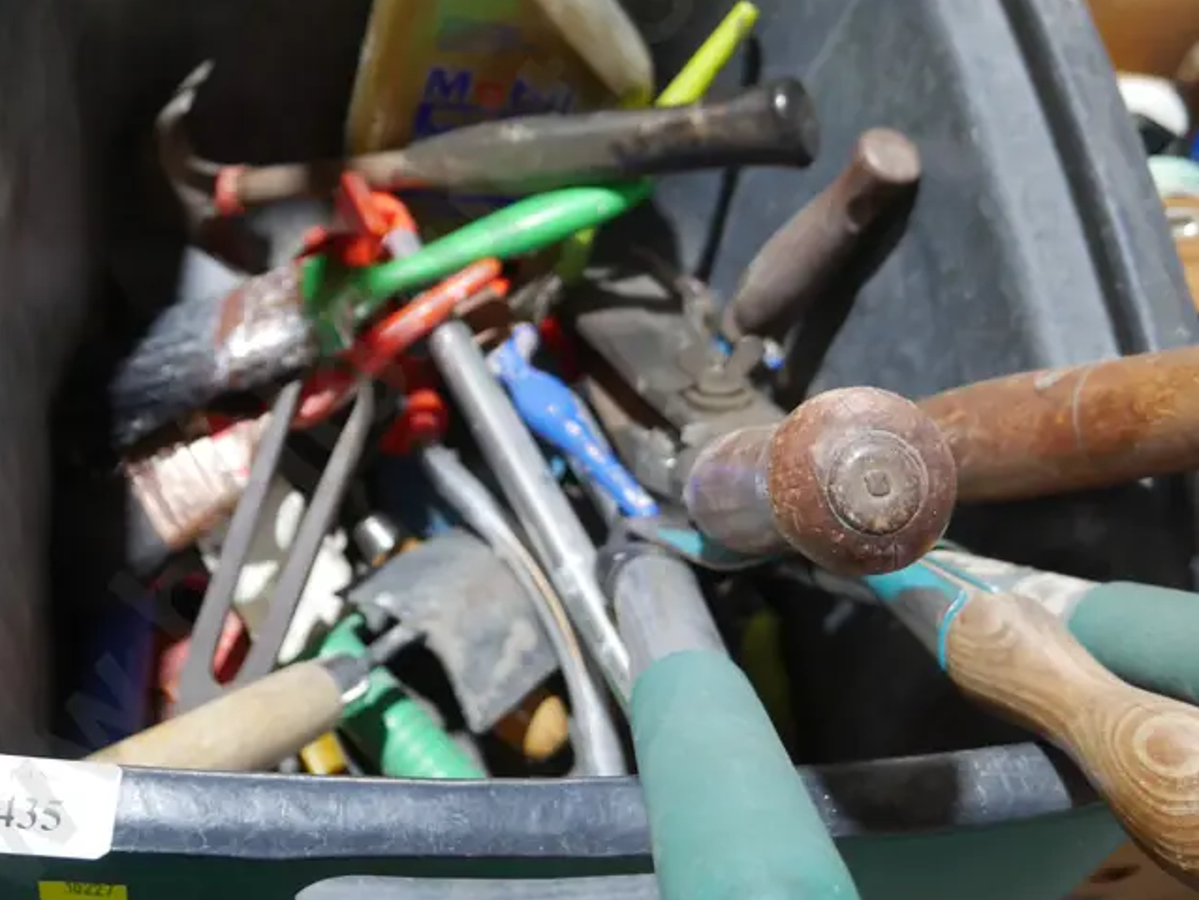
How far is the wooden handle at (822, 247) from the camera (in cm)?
65.6
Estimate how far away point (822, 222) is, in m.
0.639
